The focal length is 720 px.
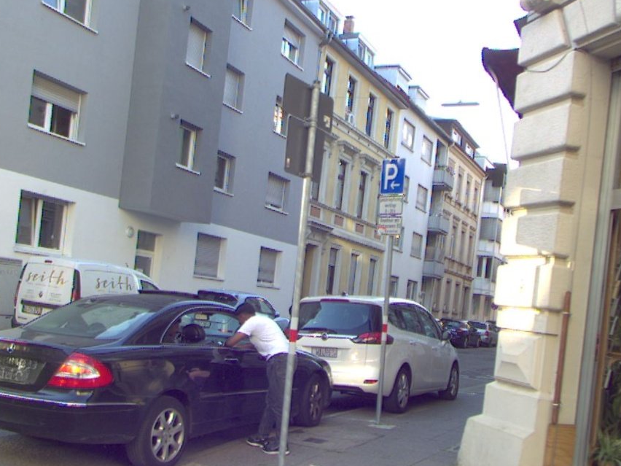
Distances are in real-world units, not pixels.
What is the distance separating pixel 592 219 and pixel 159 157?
47.3 ft

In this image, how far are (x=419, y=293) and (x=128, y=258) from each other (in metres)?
27.2

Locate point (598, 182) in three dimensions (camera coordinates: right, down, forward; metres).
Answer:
(2.26, -0.37, 5.88)

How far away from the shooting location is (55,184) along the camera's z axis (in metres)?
16.9

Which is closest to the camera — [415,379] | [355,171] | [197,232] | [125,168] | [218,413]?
[218,413]

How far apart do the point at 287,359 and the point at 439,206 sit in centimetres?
4087

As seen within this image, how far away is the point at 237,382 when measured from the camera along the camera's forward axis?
6.88 m

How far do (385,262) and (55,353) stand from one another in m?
33.3

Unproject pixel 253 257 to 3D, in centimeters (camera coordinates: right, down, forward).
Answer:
(-206, 84, 2550)

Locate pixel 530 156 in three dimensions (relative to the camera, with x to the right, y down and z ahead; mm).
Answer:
(1843, -611, 6280)

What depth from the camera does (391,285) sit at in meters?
40.4

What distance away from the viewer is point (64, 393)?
17.1ft

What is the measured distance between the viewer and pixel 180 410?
19.7 ft

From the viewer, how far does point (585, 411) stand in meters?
5.77

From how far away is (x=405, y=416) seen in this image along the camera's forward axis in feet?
32.8

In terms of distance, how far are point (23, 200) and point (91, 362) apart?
40.3 ft

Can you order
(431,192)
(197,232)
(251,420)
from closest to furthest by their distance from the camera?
1. (251,420)
2. (197,232)
3. (431,192)

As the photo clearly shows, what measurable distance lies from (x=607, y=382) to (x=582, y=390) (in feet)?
0.97

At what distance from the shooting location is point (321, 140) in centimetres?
640

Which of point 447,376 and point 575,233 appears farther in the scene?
point 447,376

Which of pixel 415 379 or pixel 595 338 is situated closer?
pixel 595 338

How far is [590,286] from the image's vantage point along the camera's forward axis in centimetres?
584

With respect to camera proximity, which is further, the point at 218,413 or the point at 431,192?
the point at 431,192
